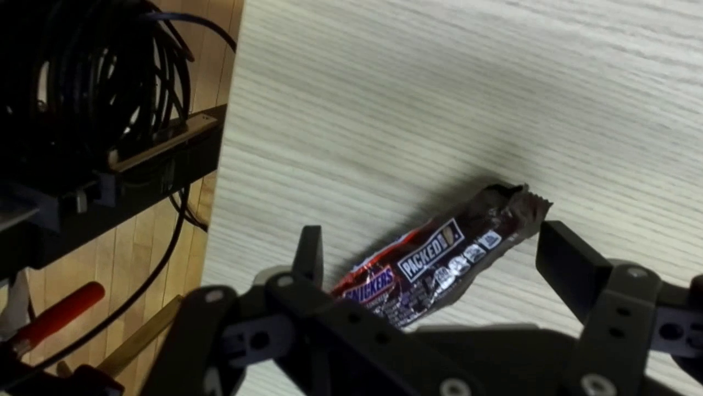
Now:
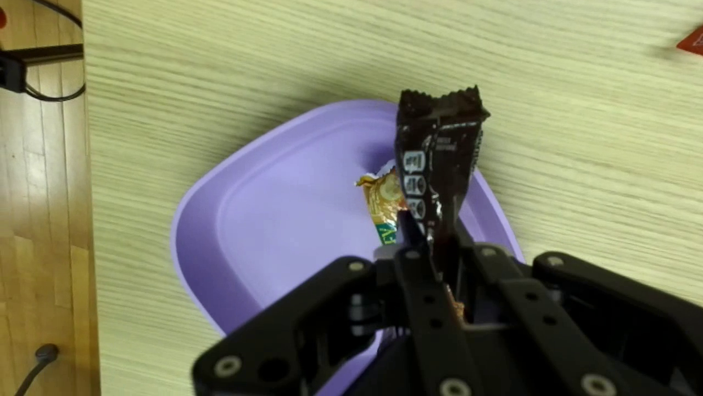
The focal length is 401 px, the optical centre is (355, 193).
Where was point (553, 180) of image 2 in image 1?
out of view
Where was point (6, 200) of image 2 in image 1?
[56, 270]
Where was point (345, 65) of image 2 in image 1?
out of view
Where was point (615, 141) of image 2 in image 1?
out of view
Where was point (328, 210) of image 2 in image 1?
out of view
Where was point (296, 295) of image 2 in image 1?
on the gripper
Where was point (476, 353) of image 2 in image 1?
on the gripper
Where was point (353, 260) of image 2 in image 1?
on the gripper
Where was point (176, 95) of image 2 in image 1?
out of view
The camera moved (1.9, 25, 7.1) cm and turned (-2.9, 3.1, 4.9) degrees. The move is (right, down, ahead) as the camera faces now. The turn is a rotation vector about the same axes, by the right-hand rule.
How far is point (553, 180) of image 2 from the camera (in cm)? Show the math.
Match in image 1: out of view, so can't triangulate
Depth by eye: about 22.2 cm
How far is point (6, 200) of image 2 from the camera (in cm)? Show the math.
Match in image 1: (56, 270)
Lens distortion: small
Without the rotation = (56, 270) rotated by (2.9, -3.1, -4.9) degrees = (31, 279)
Disparity in y = 279 - 200 = 79 px
Pixels from centre = 279 - 193 = 86 px
Depth = (focal length * move down - pixels from centre * move ahead) / disparity = (401 * 25 - 86 * 7.1) / 79 = (10025 - 610.6) / 79 = 9414.4 / 79 = 119.2 cm
